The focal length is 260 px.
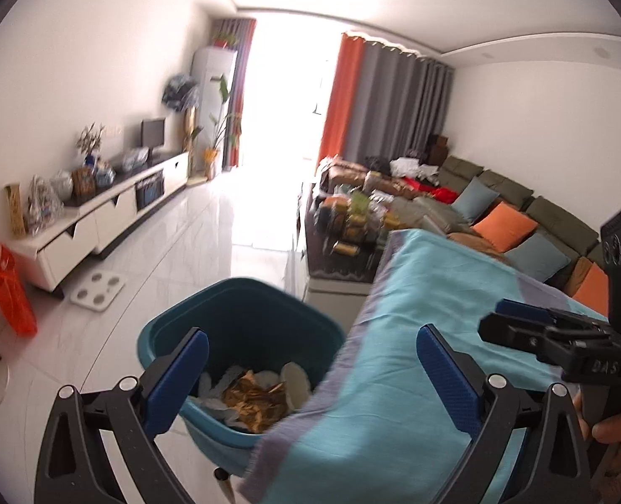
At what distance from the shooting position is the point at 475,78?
2.276 metres

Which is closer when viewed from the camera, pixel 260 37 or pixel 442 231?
pixel 442 231

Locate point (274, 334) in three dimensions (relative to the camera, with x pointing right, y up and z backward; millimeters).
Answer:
(-48, -110, -329)

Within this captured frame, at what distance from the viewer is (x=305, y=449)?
4.78 inches

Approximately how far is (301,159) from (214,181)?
1.361 metres

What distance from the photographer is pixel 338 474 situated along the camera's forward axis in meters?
0.107

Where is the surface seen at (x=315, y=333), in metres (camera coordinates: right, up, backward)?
(0.006, -0.098, -0.299)

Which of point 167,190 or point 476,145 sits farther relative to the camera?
point 476,145

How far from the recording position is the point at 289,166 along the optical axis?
3.606 metres

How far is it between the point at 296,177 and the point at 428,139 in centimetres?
202.0

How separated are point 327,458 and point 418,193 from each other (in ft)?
8.213

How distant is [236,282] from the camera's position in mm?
327

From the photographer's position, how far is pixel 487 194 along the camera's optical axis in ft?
5.929

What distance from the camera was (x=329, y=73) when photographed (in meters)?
2.926

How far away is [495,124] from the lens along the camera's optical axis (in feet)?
6.743

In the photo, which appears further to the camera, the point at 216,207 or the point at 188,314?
the point at 216,207

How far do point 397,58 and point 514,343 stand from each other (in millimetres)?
3914

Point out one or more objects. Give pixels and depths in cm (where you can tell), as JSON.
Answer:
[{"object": "cluttered coffee table", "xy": [351, 232], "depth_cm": 105.2}, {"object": "teal trash bin", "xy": [242, 316], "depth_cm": 33.8}, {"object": "white scale", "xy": [97, 291], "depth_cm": 100.4}, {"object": "cloth-covered table", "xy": [414, 362]}, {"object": "orange bag", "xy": [11, 295]}, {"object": "crumpled gold wrapper", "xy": [253, 402], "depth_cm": 27.2}]
